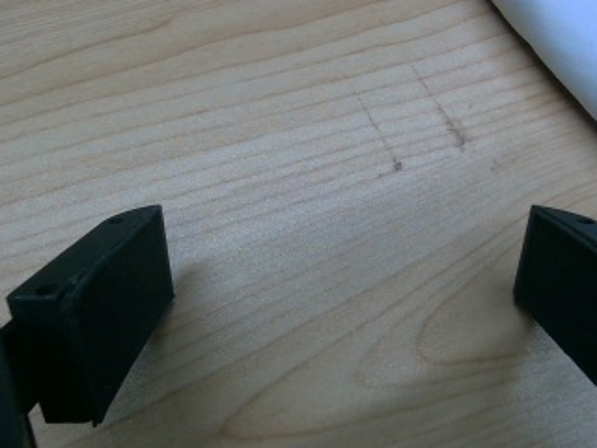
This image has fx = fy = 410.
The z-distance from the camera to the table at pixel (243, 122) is 12.3 centimetres.
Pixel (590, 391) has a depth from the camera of 8.8 centimetres.
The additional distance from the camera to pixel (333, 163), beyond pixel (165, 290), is 2.1 centimetres.
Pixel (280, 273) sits 10.2 centimetres from the camera.
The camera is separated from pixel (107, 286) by 6.9 centimetres.
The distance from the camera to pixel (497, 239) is 10.4 centimetres.
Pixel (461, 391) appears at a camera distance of 8.9 centimetres.
